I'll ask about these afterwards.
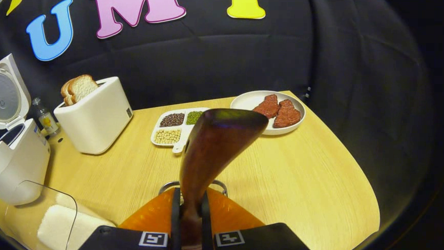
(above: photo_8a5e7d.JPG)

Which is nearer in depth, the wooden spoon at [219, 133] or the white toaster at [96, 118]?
The wooden spoon.
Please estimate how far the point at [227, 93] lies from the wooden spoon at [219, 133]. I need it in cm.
60.4cm.
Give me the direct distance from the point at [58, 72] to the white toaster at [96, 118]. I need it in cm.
48.3cm.
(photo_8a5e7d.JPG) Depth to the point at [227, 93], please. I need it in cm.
66.3cm.
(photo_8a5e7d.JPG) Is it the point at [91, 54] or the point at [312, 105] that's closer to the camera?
The point at [91, 54].
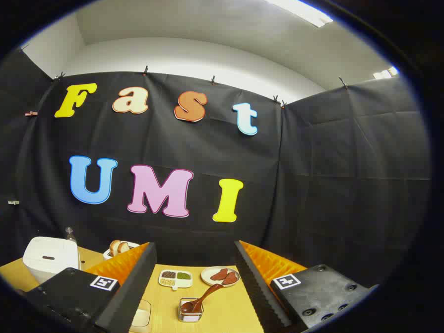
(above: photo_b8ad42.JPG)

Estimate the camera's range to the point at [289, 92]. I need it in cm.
166.6cm.
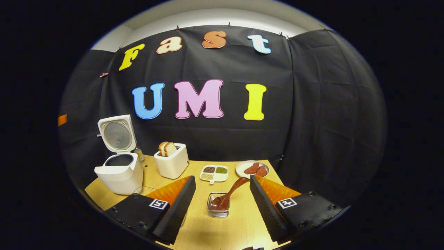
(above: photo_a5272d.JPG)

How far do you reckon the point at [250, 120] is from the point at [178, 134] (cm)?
55.1cm.
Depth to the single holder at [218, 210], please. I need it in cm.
26.7cm.
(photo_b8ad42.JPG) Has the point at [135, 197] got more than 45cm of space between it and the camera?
Yes.
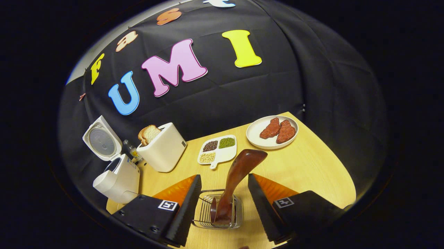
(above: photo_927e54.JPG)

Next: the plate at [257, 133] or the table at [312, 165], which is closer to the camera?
The table.
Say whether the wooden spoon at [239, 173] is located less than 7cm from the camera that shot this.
No.
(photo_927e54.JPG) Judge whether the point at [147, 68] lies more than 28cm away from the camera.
Yes.
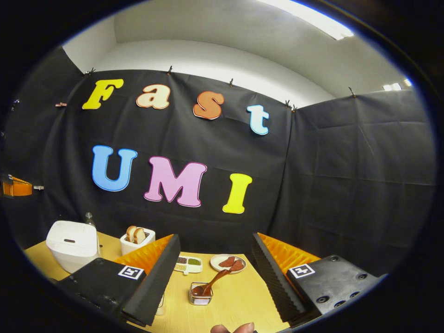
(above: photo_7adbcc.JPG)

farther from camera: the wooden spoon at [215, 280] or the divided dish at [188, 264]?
The divided dish.
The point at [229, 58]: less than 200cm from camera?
Yes.
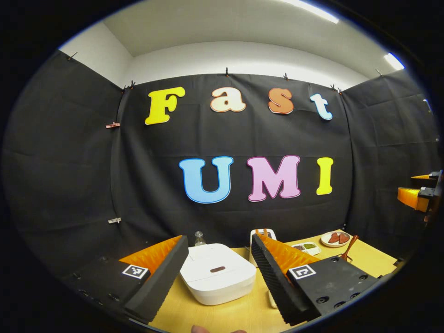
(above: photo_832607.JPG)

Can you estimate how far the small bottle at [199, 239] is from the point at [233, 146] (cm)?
63.2cm.
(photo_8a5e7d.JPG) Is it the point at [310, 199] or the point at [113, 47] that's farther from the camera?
The point at [113, 47].
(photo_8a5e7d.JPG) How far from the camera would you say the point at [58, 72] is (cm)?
40.8cm.
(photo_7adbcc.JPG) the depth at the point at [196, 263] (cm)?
60.2cm.
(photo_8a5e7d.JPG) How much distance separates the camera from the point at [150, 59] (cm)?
51.2cm.
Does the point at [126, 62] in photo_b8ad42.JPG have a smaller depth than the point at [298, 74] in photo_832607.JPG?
Yes.
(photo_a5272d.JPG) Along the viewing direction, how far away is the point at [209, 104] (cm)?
76.1cm.
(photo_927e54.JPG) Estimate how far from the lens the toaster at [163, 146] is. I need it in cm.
39.3cm.
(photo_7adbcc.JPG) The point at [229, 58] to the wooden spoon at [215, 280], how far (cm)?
212.6cm.
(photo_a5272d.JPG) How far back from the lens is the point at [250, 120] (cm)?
80.4cm.
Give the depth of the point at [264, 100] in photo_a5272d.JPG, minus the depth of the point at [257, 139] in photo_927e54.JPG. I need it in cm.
39.9cm.
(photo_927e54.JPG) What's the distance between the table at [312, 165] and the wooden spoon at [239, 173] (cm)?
23.9cm.
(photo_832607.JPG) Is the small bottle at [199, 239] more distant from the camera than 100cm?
No.
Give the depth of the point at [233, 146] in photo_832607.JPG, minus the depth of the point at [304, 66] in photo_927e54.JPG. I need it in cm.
46.3cm.
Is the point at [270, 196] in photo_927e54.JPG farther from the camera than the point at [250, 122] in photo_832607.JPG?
No.
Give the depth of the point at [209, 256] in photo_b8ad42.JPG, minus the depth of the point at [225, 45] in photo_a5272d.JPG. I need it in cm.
18.2cm.
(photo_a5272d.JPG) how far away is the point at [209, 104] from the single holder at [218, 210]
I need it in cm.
69.9cm.
